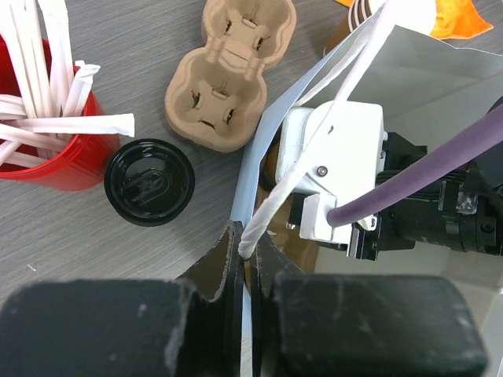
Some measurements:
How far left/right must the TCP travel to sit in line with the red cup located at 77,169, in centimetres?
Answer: From here, 14.6 centimetres left.
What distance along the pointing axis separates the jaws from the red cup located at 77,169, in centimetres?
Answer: It's 10.2 centimetres.
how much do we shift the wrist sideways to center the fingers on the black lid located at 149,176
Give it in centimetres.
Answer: Best guess: 10.4 centimetres left.
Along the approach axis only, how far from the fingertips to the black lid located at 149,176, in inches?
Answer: Something like 5.5 inches.
